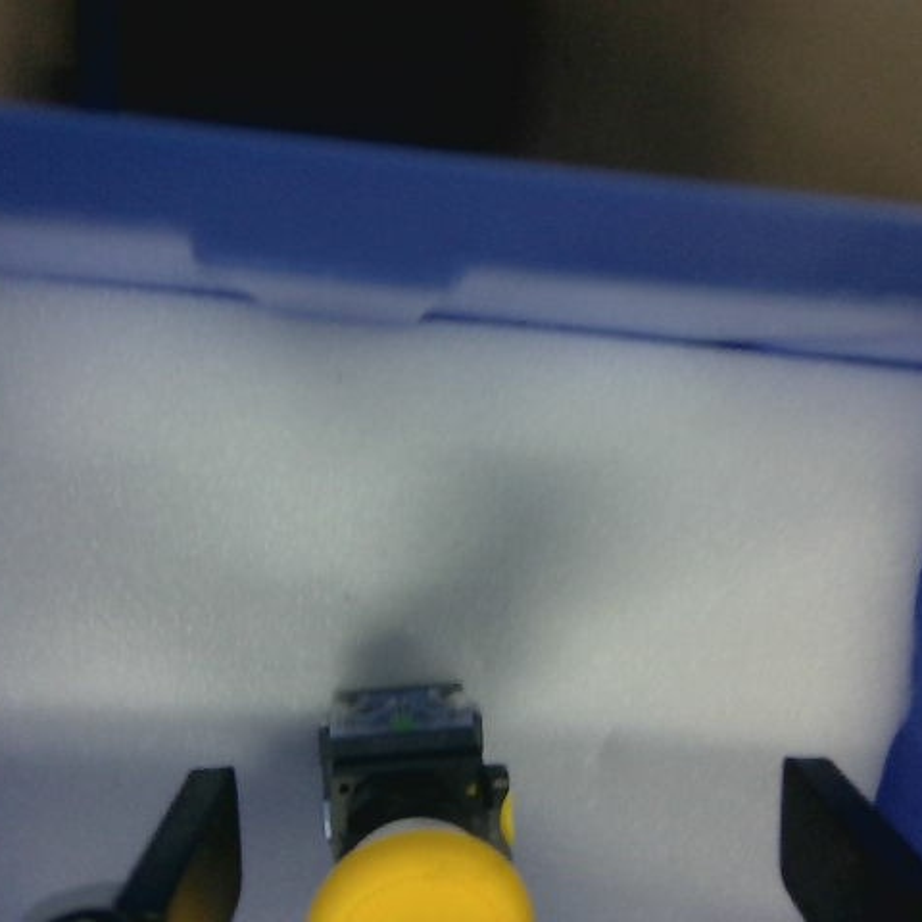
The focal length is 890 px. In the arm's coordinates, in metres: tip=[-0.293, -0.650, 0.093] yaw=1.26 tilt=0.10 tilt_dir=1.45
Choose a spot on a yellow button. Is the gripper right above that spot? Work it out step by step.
Yellow button: at (419, 874)
Going straight down, the gripper lands at: (455, 657)
Offset right in the picture ≈ -0.015 m
Offset up in the picture ≈ -0.018 m
Picture right, in the arm's axes = (cos(yaw), sin(yaw)) = (cos(1.26), sin(1.26)) = (0.306, 0.952)
Picture up, in the arm's axes = (-sin(yaw), cos(yaw)) = (-0.952, 0.306)
Move = offset right × picture right + offset up × picture up = -0.015 × (0.306, 0.952) + (-0.018) × (-0.952, 0.306) = (0.013, -0.020) m
New position = tip + move = (-0.293, -0.650) + (0.013, -0.020) = (-0.280, -0.670) m
Length of the move = √(0.013² + (-0.020)²) = 0.024 m
Lined up (within 0.02 m)? 0.024 ≥ 0.02, so no
